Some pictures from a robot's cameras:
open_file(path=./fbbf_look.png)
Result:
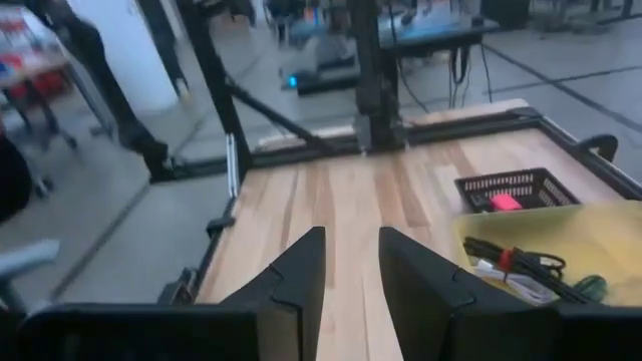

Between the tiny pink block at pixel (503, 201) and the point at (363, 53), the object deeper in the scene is the point at (363, 53).
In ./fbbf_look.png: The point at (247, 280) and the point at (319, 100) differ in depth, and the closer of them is the point at (247, 280).
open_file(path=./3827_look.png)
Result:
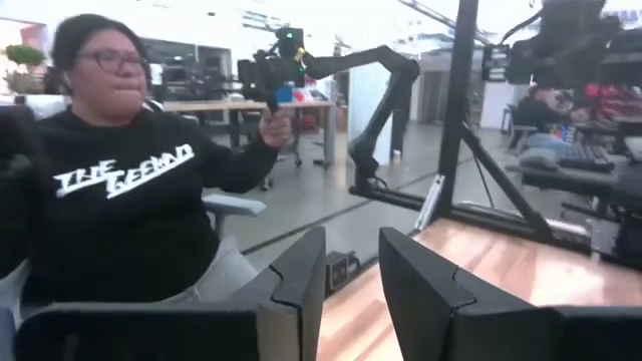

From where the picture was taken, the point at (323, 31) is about 169 inches away.
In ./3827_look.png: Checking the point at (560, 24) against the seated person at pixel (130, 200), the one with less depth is the point at (560, 24).
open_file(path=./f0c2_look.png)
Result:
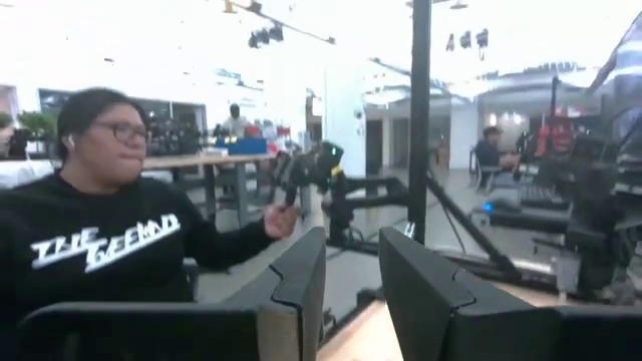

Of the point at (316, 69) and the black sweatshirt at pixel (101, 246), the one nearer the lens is the black sweatshirt at pixel (101, 246).
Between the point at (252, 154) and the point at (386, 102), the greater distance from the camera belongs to the point at (386, 102).
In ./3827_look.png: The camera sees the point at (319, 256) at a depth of 3 inches.
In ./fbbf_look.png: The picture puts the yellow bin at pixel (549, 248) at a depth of 19 inches.
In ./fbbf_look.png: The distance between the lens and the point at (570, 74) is 116 inches.
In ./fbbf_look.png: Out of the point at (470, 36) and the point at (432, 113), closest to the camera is the point at (432, 113).
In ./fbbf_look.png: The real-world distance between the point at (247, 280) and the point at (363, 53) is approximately 20 inches.
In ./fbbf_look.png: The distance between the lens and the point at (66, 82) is 159 inches.
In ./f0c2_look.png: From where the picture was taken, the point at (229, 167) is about 147 inches away.
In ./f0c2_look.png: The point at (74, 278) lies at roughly 21 inches from the camera.
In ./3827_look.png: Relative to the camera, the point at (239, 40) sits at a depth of 162 inches.
